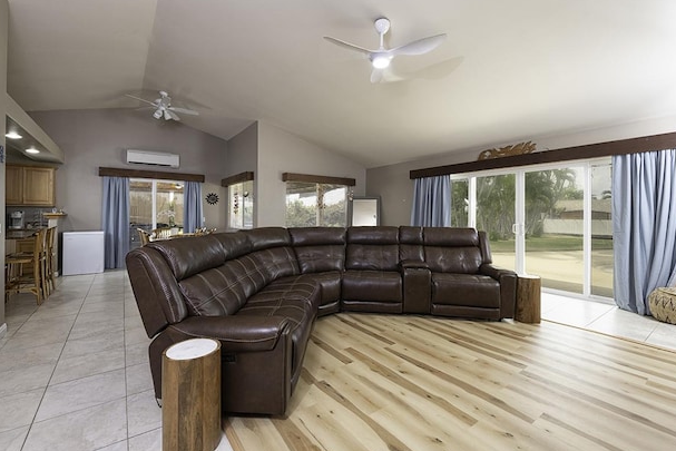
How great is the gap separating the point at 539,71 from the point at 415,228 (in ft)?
7.17

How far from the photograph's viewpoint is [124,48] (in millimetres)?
4173

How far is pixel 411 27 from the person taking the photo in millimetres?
2988

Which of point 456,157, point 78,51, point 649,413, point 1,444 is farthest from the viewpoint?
point 456,157

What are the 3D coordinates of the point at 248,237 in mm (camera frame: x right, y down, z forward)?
(-970, 135, 3368)

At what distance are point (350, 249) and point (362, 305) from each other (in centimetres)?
88

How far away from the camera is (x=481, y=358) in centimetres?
248

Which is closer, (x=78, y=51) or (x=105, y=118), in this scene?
(x=78, y=51)

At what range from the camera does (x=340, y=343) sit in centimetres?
274

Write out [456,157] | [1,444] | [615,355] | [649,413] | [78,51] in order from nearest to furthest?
[1,444], [649,413], [615,355], [78,51], [456,157]

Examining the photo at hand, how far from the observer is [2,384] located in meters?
1.99

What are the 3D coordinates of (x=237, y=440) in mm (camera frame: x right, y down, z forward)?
(-503, 1078, 1537)

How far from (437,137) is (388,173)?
1.81m

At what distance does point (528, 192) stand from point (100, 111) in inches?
324

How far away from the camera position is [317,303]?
310 cm

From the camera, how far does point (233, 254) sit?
113 inches

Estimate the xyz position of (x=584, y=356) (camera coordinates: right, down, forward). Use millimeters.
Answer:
(2013, 1077, 2546)

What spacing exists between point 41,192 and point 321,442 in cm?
687

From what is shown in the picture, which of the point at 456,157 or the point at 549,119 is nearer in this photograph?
the point at 549,119

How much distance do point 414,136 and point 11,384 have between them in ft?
18.1

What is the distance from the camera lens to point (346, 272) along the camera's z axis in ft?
12.4

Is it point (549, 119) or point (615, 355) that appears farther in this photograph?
point (549, 119)

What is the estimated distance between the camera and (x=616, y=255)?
3.95 m
